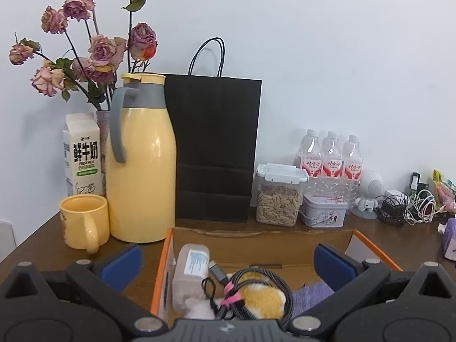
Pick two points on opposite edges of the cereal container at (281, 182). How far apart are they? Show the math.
Real size ≈ 10.5 cm
Edges: (258, 192), (302, 197)
Size in pixels = √((302 − 258)² + (197 − 192)²) = 44 px
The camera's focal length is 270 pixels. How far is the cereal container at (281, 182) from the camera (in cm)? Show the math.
Distance from the camera = focal length × real size / size in pixels = 270 × 10.5 / 44 = 64.4 cm
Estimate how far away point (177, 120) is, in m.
0.591
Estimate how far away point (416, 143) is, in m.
0.735
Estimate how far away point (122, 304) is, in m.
0.068
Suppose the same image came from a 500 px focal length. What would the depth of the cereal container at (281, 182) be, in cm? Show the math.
Distance from the camera = focal length × real size / size in pixels = 500 × 10.5 / 44 = 119.3 cm
